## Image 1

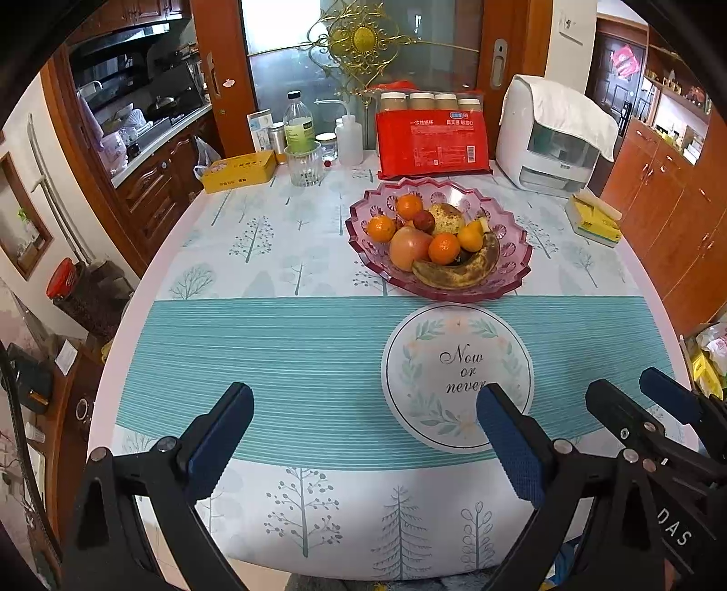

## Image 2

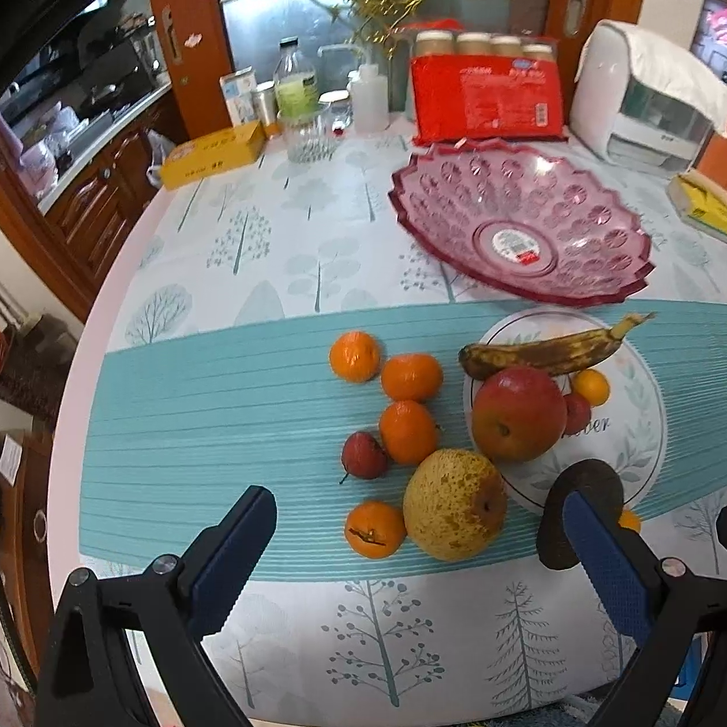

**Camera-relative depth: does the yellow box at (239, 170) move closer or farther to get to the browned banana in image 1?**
Closer

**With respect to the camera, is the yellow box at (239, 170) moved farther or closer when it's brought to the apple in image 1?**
Closer

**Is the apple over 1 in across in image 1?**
Yes

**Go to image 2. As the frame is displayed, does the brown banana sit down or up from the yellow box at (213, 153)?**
Down

